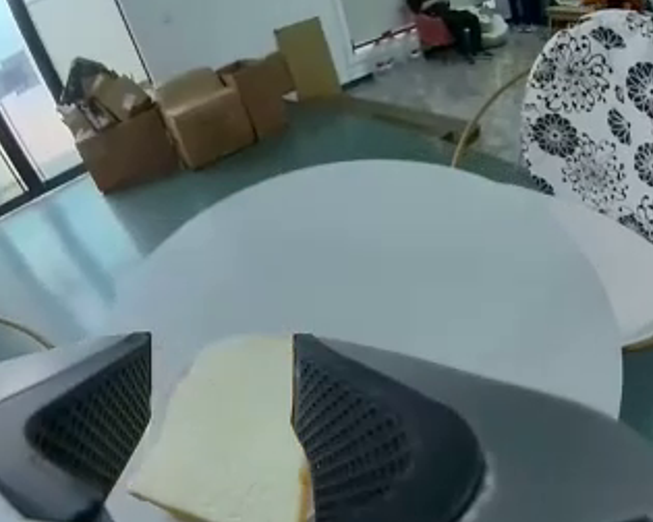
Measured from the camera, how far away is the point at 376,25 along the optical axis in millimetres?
3504

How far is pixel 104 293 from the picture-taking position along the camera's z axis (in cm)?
142.9

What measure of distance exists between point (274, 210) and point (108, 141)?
2404 millimetres

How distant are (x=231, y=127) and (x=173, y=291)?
6.782 feet

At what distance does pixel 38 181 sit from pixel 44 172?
0.117m

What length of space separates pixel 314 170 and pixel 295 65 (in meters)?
3.182

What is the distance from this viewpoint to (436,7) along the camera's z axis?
3.359m

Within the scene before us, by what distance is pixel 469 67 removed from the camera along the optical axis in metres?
3.414

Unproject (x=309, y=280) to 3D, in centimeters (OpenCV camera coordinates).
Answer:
(-1.7, 2.1, 34.9)

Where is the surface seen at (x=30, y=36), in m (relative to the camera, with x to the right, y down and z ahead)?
(-2.681, -2.057, 1.527)

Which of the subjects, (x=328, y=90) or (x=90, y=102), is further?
(x=328, y=90)

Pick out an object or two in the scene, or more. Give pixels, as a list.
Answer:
- bread [226,454]

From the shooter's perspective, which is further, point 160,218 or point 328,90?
point 328,90

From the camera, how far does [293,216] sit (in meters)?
0.412

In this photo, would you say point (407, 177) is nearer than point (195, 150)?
Yes

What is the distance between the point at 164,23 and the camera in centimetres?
209.8

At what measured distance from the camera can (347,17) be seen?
3205 mm

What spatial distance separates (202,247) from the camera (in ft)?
1.306
